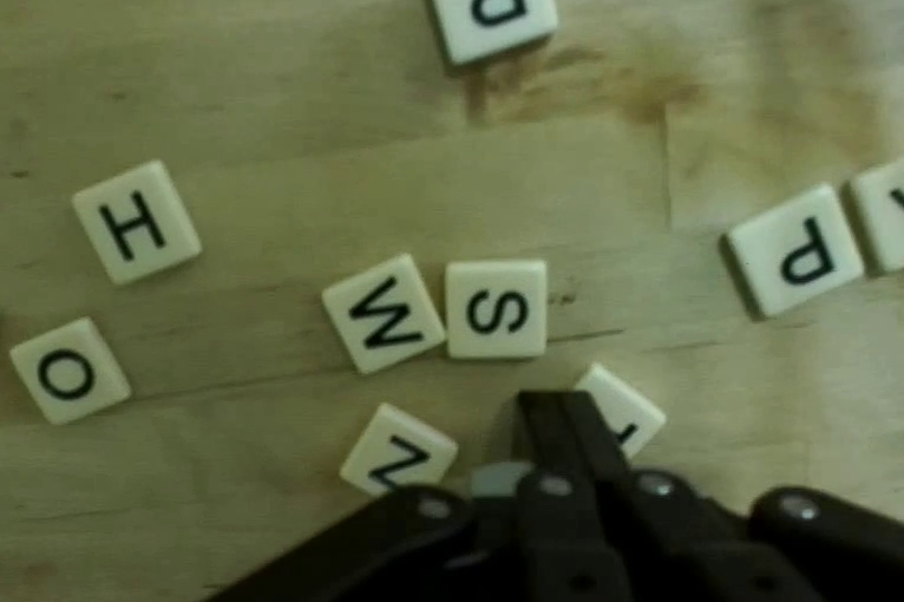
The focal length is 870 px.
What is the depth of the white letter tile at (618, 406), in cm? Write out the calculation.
True span ≈ 2.0 cm
Edge pixels: (584, 372), (650, 438)
Span in the image = sqrt((650 - 584)^2 + (438 - 372)^2) = 93 px
Depth = focal length * true span / span in the image = 870 * 2.0 / 93 = 18.7 cm
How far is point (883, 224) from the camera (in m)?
0.153
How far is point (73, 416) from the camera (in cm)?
17.9
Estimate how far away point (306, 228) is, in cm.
16.5
